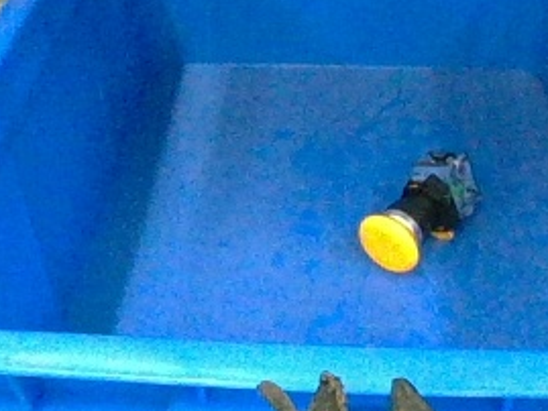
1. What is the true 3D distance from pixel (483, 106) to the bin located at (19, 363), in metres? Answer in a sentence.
The 3D distance between pixel (483, 106) and the bin located at (19, 363) comes to 0.470 metres.
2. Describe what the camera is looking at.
The camera looks down into a blue bin that is empty apart from one object lying towards the right. The object has a round yellow head, a black middle and a greyish back part. Dark gripper fingertips poke in at the bottom edge of the picture.
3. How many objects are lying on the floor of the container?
There is one object lying on its floor.
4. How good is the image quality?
The image is grainy and somewhat soft, with little fine detail.
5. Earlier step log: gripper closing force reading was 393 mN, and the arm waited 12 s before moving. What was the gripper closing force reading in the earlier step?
393 mN
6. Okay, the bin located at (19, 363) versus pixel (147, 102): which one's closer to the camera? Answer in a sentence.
Comparing the bin located at (19, 363) with pixel (147, 102), the nearer to the camera is the bin located at (19, 363).
